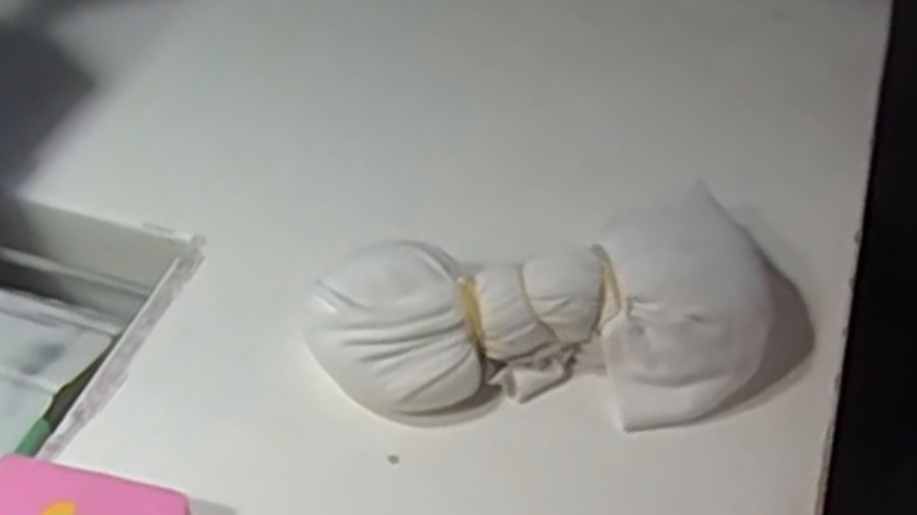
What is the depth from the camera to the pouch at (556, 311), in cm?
40.1
